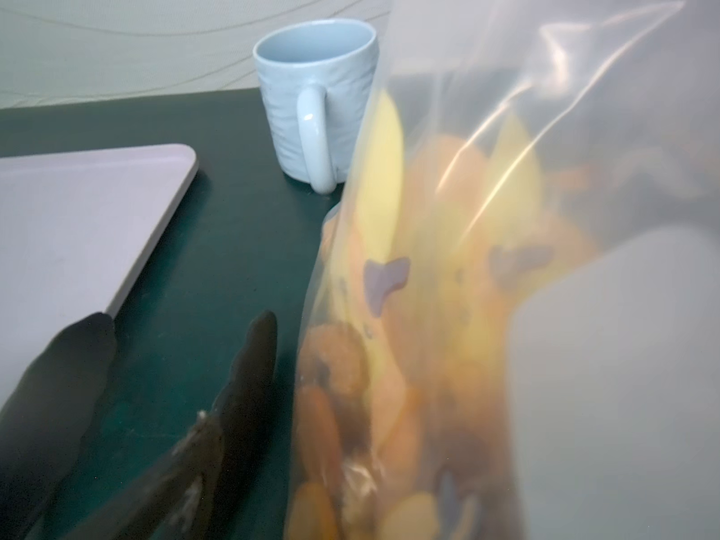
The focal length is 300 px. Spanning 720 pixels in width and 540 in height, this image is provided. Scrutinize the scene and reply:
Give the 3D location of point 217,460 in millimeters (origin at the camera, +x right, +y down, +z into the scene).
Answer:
(-46, 57, 101)

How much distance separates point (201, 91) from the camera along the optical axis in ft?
1.47

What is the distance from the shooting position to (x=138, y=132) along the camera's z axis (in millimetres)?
355

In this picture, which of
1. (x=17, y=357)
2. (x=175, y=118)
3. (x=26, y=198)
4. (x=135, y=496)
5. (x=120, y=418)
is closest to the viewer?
(x=135, y=496)

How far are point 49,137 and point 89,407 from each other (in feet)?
1.23

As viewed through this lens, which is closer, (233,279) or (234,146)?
(233,279)

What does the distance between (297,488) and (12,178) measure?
395mm

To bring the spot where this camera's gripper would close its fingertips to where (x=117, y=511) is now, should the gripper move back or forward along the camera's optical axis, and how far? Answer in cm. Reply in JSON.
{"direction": "back", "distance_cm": 2.4}

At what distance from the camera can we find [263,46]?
0.23 m

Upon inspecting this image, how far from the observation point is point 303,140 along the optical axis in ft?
0.67

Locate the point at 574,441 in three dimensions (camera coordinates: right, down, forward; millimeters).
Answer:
(98, 73, 136)

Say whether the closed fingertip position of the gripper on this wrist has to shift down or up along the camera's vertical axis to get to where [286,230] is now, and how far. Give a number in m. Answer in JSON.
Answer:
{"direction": "up", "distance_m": 0.077}

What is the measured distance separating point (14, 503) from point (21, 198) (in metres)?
0.28

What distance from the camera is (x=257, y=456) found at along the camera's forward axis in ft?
0.46

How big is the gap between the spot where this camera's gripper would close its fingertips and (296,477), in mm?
61

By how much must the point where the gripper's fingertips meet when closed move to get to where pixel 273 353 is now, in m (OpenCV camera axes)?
(-0.049, -0.008, 0.067)

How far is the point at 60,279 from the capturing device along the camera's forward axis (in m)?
0.22

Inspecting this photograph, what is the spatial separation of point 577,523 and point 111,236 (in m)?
0.31

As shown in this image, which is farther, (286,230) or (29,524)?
(286,230)

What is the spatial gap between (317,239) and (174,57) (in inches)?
15.34

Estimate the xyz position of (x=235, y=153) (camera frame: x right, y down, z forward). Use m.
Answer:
(-0.125, -0.110, 0.308)

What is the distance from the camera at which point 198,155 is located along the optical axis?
310 mm

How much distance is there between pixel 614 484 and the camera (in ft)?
0.41

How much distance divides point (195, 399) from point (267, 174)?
0.19 m

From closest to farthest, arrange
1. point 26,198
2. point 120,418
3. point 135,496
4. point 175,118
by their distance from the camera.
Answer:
point 135,496 < point 120,418 < point 26,198 < point 175,118

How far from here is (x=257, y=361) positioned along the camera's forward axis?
0.15 m
